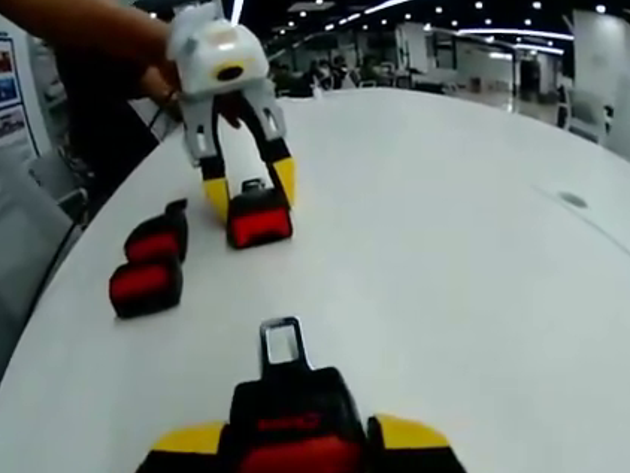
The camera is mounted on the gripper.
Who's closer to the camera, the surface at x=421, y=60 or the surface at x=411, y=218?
The surface at x=411, y=218.
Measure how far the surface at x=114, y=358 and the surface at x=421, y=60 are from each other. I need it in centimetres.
~624.9 cm.
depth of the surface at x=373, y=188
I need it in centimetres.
~33.4 cm.
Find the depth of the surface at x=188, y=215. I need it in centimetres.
~33.4 cm.
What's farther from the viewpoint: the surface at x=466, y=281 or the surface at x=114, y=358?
The surface at x=466, y=281.
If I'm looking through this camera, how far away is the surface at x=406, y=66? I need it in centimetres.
~509.0 cm.
